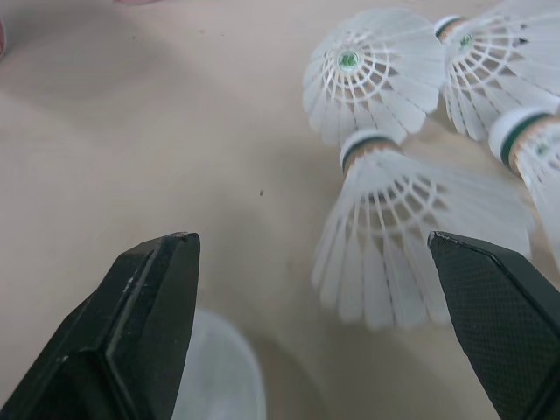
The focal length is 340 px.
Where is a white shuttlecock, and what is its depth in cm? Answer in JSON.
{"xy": [374, 74], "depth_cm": 16.8}
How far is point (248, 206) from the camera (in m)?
0.133
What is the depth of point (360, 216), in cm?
12.6
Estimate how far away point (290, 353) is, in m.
0.100
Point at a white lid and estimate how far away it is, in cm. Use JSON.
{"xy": [510, 120], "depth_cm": 14.3}
